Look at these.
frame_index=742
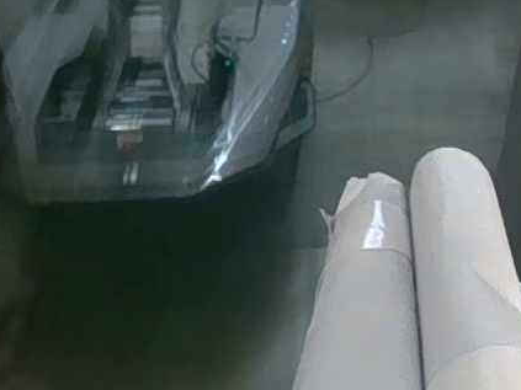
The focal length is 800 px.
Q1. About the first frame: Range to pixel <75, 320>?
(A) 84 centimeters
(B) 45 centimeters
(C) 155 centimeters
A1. (A) 84 centimeters

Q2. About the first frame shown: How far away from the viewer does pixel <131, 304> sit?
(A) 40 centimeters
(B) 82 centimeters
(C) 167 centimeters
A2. (B) 82 centimeters

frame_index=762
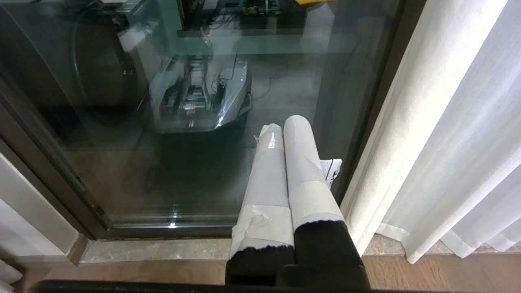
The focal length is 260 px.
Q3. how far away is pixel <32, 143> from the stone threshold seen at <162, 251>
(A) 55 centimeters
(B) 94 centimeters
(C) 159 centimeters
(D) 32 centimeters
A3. (A) 55 centimeters

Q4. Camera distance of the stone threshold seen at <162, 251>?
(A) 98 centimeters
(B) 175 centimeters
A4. (A) 98 centimeters

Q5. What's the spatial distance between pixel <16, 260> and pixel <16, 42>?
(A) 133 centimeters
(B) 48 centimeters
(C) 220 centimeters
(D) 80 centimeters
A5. (D) 80 centimeters

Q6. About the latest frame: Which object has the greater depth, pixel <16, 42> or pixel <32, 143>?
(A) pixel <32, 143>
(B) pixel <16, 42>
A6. (A) pixel <32, 143>

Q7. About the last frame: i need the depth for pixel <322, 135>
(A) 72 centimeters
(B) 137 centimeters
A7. (A) 72 centimeters

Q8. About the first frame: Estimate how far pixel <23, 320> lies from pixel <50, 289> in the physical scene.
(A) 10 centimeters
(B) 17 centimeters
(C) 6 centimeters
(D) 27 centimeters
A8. (C) 6 centimeters

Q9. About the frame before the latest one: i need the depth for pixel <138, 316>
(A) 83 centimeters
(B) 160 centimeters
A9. (A) 83 centimeters

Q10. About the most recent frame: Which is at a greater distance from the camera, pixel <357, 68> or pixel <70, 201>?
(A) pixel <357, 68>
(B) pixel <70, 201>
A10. (B) pixel <70, 201>

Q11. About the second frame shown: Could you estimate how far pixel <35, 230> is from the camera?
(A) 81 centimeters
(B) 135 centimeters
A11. (A) 81 centimeters

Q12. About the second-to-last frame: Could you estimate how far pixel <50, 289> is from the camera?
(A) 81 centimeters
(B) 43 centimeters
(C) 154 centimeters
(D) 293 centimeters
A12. (A) 81 centimeters

